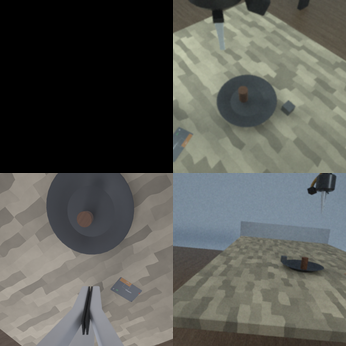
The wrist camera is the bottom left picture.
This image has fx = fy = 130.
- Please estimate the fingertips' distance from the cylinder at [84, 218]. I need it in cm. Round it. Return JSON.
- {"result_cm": 21}
